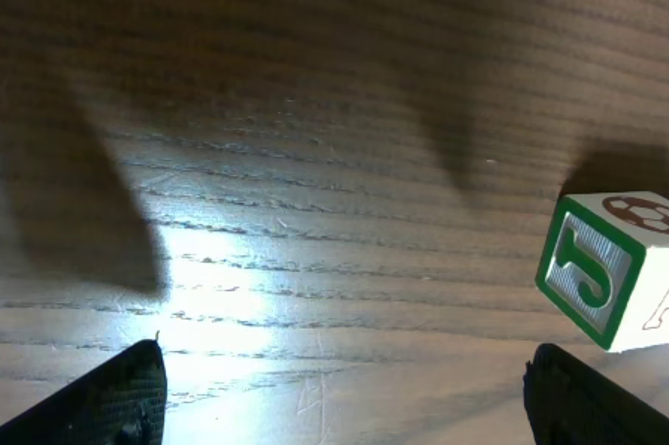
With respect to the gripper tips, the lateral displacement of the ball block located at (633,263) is 5.6 centimeters right.
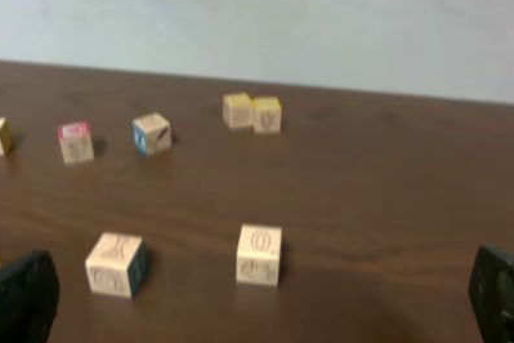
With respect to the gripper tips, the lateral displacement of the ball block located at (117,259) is 9.3 centimeters left.
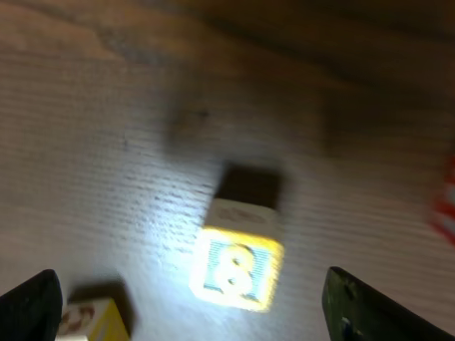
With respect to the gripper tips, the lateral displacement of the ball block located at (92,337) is 4.3 centimeters left.
